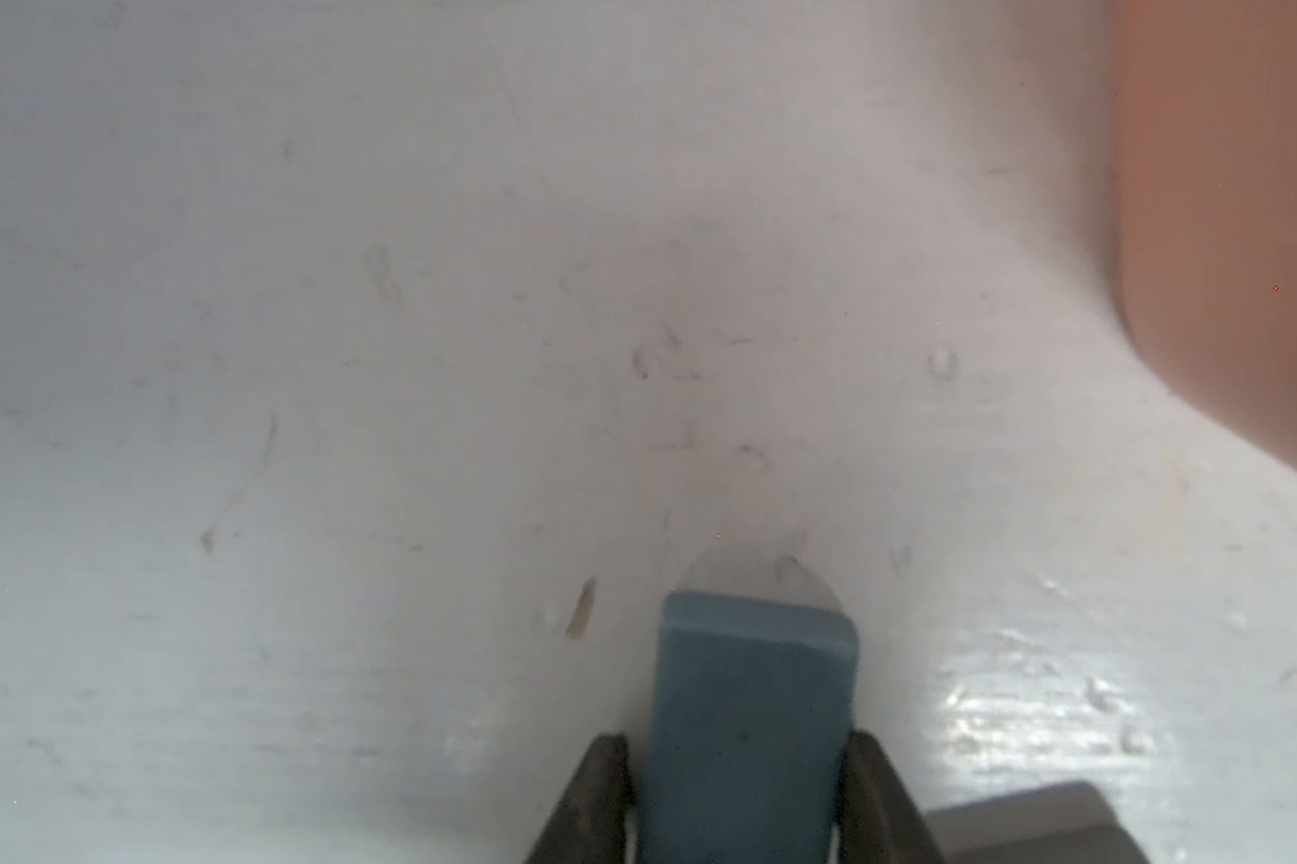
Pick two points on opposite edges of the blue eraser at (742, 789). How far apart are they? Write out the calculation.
Physical span ≈ 2.4 cm
Edge pixels: (640, 774), (836, 803)
Span in pixels = √((836 − 640)² + (803 − 774)²) = 198 px
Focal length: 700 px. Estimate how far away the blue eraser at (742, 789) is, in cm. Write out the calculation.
Distance from the camera = focal length × physical span / span in pixels = 700 × 2.4 / 198 = 8.5 cm
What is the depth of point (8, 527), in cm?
9.5
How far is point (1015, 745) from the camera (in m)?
0.095
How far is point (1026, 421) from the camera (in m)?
0.090
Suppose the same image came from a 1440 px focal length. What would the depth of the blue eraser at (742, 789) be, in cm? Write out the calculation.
Distance from the camera = focal length × physical span / span in pixels = 1440 × 2.4 / 198 = 17.5 cm
